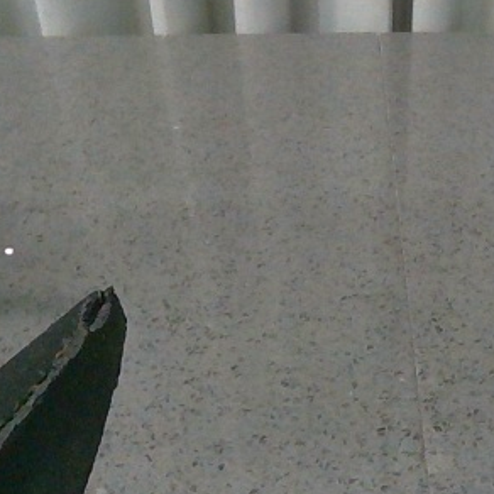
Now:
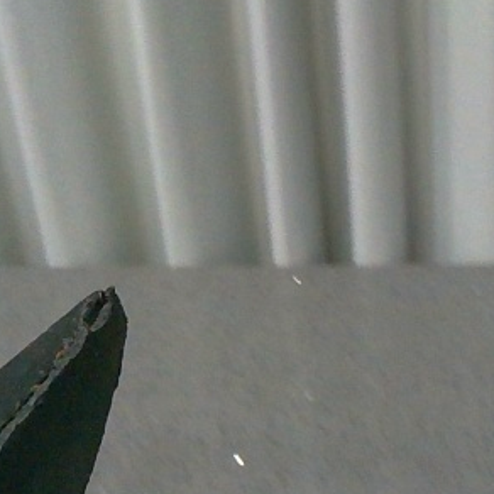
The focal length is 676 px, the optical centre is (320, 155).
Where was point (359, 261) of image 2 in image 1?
[240, 28]
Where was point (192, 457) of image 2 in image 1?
[54, 176]
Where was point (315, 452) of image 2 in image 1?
[179, 168]
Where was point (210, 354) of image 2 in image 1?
[80, 100]
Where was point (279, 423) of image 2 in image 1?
[146, 148]
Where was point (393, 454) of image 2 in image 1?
[256, 167]
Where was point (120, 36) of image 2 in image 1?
out of view
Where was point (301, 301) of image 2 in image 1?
[178, 60]
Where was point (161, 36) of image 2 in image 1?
out of view
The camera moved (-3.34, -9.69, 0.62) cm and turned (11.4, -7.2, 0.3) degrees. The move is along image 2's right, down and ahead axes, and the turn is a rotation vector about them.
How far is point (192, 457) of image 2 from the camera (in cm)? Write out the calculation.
Match in image 1: (54, 176)
Lens distortion: small
With the camera's turn undone = (54, 176) rotated by (-11.4, 7.2, -0.3) degrees = (143, 311)
Disparity in y = 311 - 457 = -146 px
Pixels from centre = 311 - 155 = 156 px
Depth = (focal length * move down - pixels from centre * move ahead) / disparity = (676 * (-9.69) - 156 * 0.62) / (-146) = (-6550.44 - 96.72) / (-146) = -6647.16 / (-146) = 45.5 cm
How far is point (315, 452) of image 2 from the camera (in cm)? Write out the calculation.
Match in image 1: (179, 168)
Lens distortion: small
With the camera's turn undone = (179, 168) rotated by (-11.4, 7.2, -0.3) degrees = (264, 304)
Disparity in y = 304 - 452 = -148 px
Pixels from centre = 304 - 155 = 149 px
Depth = (focal length * move down - pixels from centre * move ahead) / disparity = (676 * (-9.69) - 149 * 0.62) / (-148) = (-6550.44 - 92.38) / (-148) = -6642.82 / (-148) = 44.9 cm
